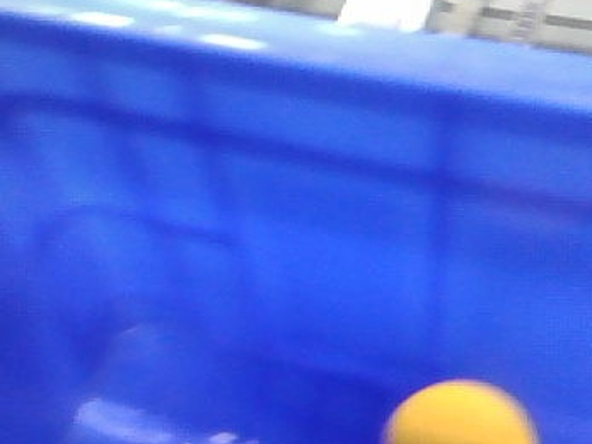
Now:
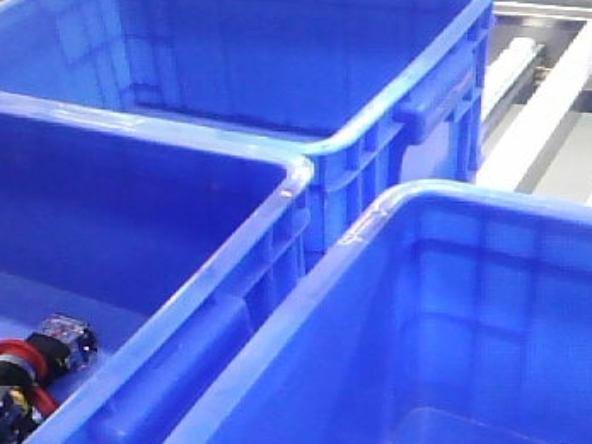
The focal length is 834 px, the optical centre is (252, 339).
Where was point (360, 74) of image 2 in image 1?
out of view
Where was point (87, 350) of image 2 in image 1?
out of view
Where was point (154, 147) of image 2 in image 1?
out of view
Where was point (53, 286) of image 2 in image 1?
out of view
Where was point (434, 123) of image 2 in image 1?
out of view
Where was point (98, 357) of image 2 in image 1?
out of view
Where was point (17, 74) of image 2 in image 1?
out of view
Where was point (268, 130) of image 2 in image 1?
out of view
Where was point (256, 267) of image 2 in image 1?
out of view
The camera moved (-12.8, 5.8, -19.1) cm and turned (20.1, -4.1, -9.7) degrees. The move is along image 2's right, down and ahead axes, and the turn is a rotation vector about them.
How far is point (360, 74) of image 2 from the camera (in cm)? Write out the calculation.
Same point in image 1: out of view, so can't triangulate
Estimated depth ≈ 69.0 cm
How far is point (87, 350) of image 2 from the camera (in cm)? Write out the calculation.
Same point in image 1: out of view, so can't triangulate
Estimated depth ≈ 55.2 cm
